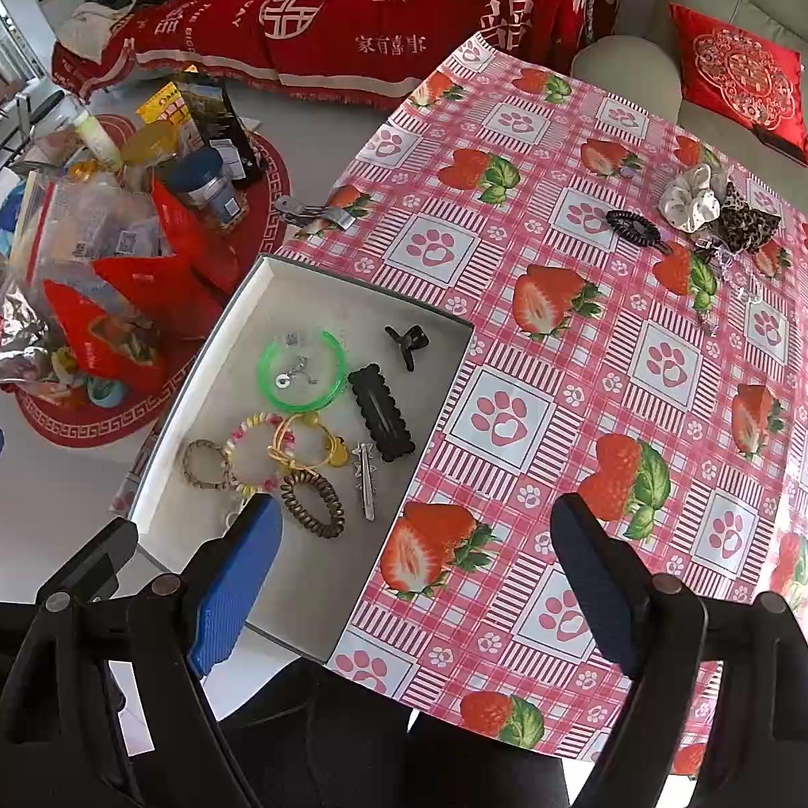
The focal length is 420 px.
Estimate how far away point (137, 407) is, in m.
0.56
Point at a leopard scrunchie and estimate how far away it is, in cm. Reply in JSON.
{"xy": [746, 225], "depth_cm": 35.5}
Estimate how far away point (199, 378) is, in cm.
33.4
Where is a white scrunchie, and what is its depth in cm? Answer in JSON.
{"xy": [689, 198], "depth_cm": 36.8}
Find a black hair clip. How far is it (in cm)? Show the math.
Pixel: (382, 414)
Endpoints: (359, 368), (400, 457)
Apparent size = √((400 − 359)² + (457 − 368)²) = 98 px
True size ≈ 8.1 cm
Distance = focal length × true size ÷ apparent size = 420 × 8.1 ÷ 98 = 34.7 cm
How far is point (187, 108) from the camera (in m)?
0.53
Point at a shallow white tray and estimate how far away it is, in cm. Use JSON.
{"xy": [237, 309], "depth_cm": 35.3}
